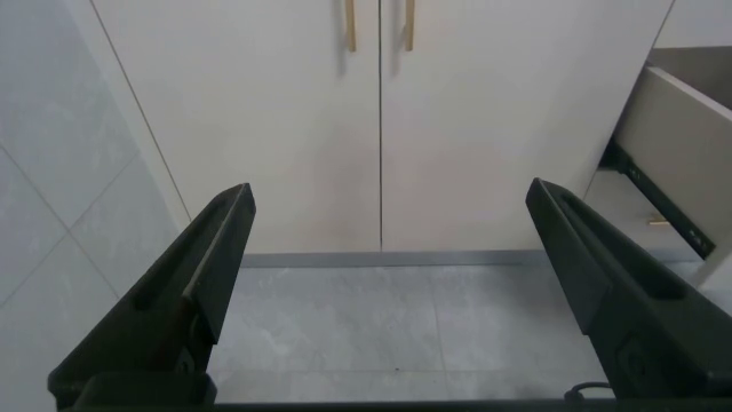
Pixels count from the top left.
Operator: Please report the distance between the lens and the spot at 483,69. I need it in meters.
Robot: 0.563 m
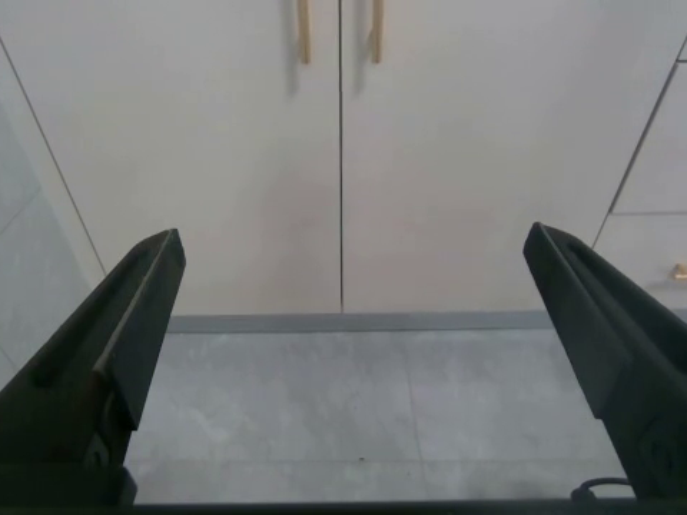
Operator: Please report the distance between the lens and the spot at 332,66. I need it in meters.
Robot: 0.555 m
